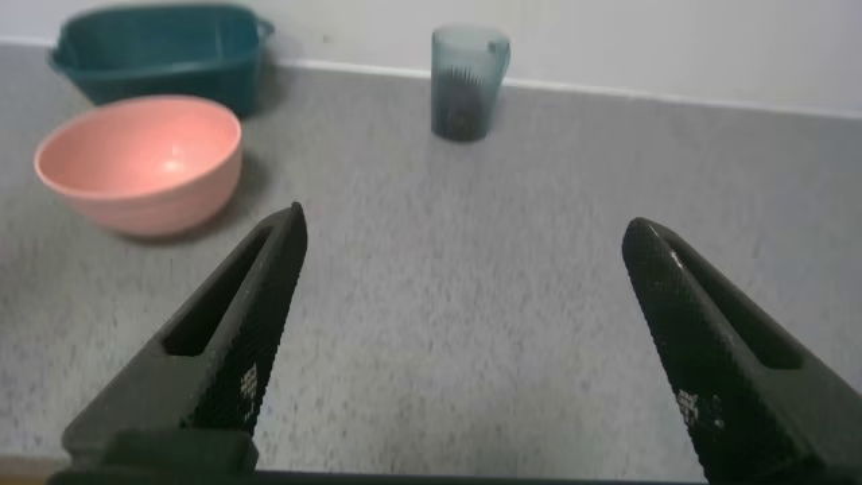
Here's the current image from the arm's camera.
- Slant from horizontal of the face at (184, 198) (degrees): 74
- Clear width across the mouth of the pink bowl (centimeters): 14.0
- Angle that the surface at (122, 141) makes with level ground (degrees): 66
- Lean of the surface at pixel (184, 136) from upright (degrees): 28
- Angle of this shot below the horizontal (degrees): 43
